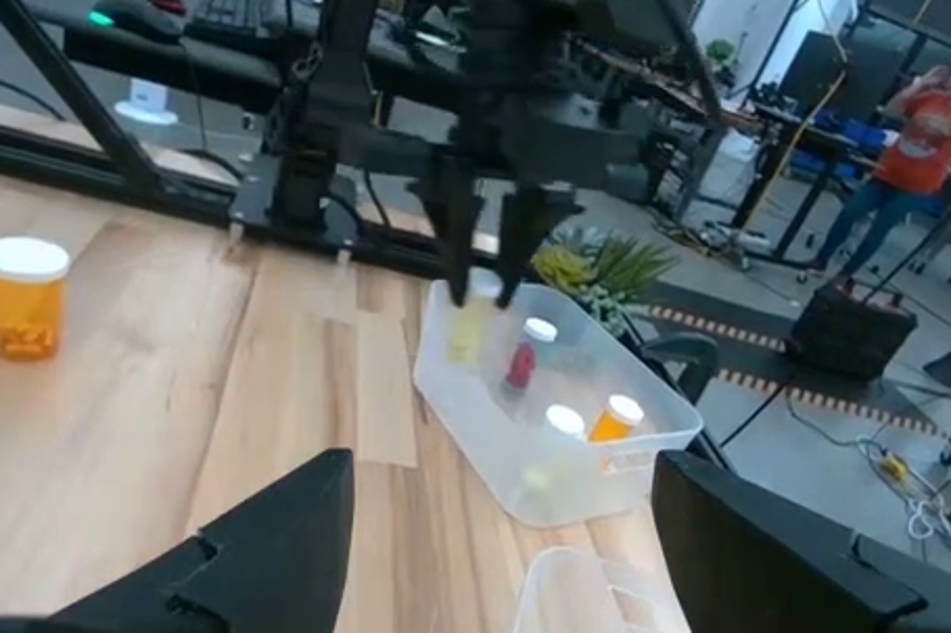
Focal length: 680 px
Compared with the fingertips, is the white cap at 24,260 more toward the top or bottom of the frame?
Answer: The white cap at 24,260 is nearer the top of the frame than the fingertips.
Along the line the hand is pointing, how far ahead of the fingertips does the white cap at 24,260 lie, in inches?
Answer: Ignoring sideways offset, the white cap at 24,260 is ahead of the fingertips along the approach axis by 11.6 in.
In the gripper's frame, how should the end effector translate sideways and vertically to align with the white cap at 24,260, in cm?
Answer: Aligning the claw with the white cap at 24,260 in the gripper's frame takes 26.3 cm to the left and 2.9 cm down.
